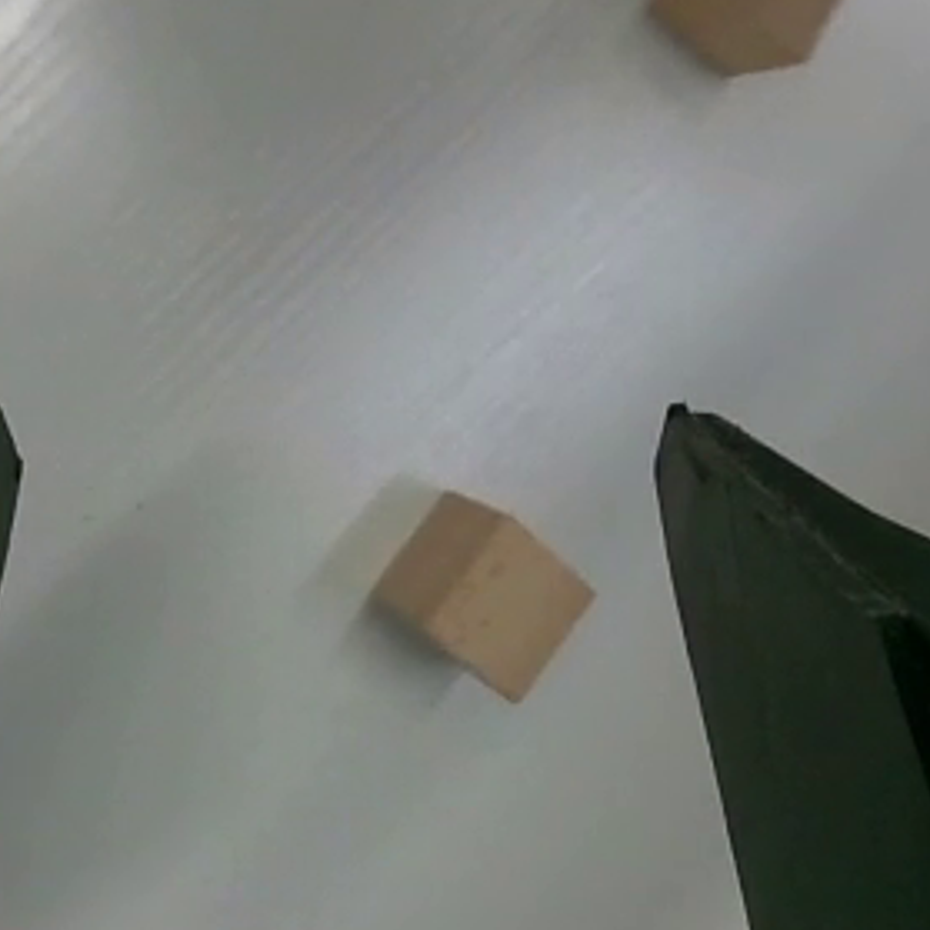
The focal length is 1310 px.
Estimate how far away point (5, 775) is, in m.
0.26
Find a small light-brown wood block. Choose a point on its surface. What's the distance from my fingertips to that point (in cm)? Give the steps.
Where the fingertips would meet: at (330, 437), depth ≈ 14.9 cm
Small light-brown wood block: at (485, 591), depth ≈ 27.4 cm
Ahead = object depth - fingertip depth = 27.4 - 14.9 = 12.5 cm
Right of the fingertips ≈ 2.7 cm
Down from the fingertips ≈ 4.8 cm
Straight-line distance = sqrt(ahead^2 + right^2 + down^2) = sqrt(12.5^2 + 2.7^2 + 4.8^2) = 13.7 cm
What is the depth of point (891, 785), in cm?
8.0
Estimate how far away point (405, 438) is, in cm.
29.7
